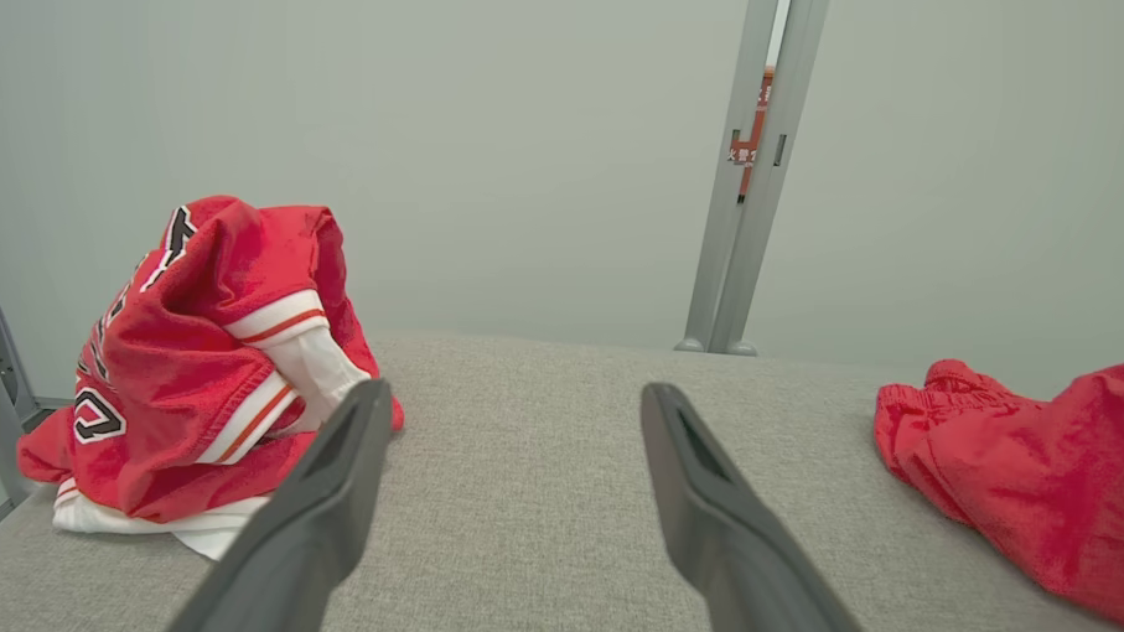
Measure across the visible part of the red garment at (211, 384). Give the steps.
Real size ≈ 18.1 cm
Edges: (121, 513), (331, 216)
Size in the image = √((331 − 121)² + (513 − 216)²) = 364 px
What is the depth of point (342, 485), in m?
0.08
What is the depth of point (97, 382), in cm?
30.0
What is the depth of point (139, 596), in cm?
25.8
